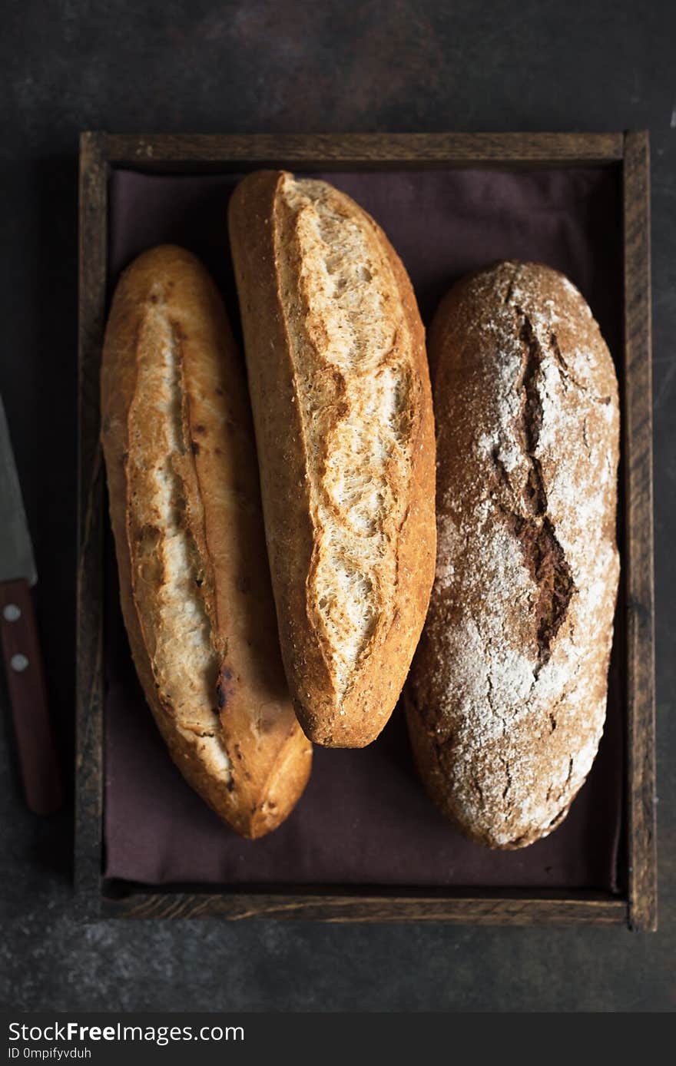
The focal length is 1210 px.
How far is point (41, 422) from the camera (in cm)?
64.4
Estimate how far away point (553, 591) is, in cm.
56.1
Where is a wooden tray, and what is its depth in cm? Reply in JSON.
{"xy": [635, 521], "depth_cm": 60.2}
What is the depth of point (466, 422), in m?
0.571
